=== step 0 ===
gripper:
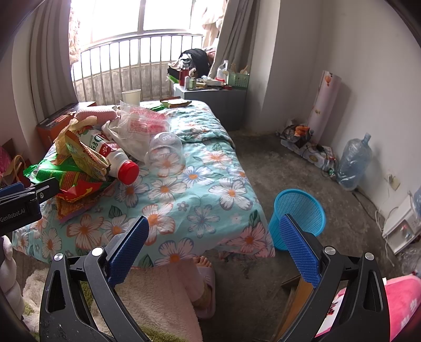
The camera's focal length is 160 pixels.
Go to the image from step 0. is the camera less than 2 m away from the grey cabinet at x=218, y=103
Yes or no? yes
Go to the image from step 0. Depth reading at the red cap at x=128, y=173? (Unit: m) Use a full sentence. Along the camera's viewing axis, the red cap at x=128, y=173 is 0.239 m out.
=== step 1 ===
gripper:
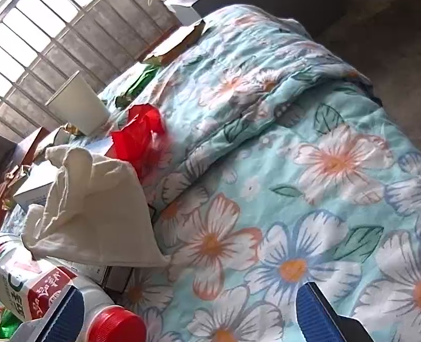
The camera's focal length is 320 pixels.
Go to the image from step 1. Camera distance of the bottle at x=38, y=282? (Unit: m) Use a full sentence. The bottle at x=38, y=282 lies at roughly 0.192 m from the camera.
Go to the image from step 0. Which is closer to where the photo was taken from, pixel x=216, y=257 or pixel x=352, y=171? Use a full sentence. Between pixel x=216, y=257 and pixel x=352, y=171, the one that comes first in depth is pixel x=216, y=257.
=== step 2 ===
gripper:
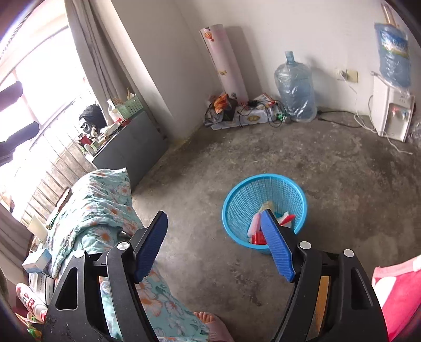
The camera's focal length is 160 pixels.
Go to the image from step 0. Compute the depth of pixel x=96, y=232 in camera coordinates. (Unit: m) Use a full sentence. The camera is separated from pixel x=96, y=232 by 0.183 m.
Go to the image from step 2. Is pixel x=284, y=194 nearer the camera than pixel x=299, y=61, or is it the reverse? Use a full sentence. Between pixel x=284, y=194 and pixel x=299, y=61, the lens is nearest to pixel x=284, y=194.
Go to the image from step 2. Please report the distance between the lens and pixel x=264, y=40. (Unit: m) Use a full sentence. Measured from the camera, pixel x=264, y=40 is 0.849 m away.
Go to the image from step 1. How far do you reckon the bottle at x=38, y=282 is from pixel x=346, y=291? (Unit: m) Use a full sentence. The real-world distance between the bottle at x=38, y=282 and pixel x=346, y=291 is approximately 0.200 m.
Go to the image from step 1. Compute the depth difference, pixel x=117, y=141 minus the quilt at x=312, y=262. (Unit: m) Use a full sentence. The additional distance from the camera to pixel x=117, y=141, beyond the quilt at x=312, y=262, is 0.107 m.
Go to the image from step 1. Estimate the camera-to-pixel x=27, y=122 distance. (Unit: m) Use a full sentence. The camera is separated from pixel x=27, y=122 by 2.224 m.
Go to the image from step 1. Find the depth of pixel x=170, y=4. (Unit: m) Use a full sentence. Measured from the camera, pixel x=170, y=4 is 1.133 m away.
